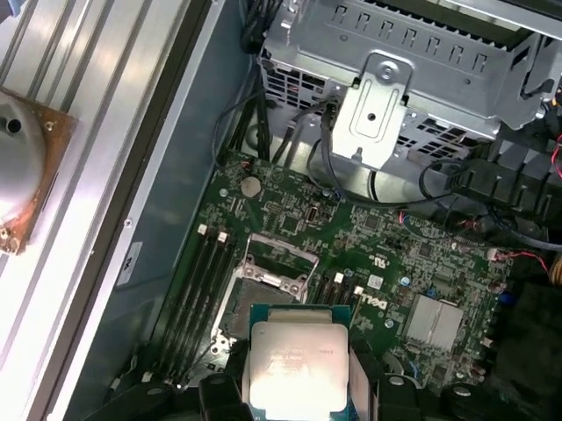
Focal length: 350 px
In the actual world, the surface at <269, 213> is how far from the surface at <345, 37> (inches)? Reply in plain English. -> The distance of the surface at <269, 213> from the surface at <345, 37> is about 6.6 in.
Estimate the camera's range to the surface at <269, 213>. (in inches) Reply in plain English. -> The surface at <269, 213> appears at a camera distance of 13.5 in.
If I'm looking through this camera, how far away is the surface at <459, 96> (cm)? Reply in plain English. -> The camera sees the surface at <459, 96> at a depth of 26.3 cm.
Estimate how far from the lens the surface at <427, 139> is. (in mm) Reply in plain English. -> The surface at <427, 139> sits 312 mm from the camera.
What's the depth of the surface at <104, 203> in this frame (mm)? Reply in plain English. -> From the lens, the surface at <104, 203> is about 371 mm away.
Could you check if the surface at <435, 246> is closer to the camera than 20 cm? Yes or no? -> No
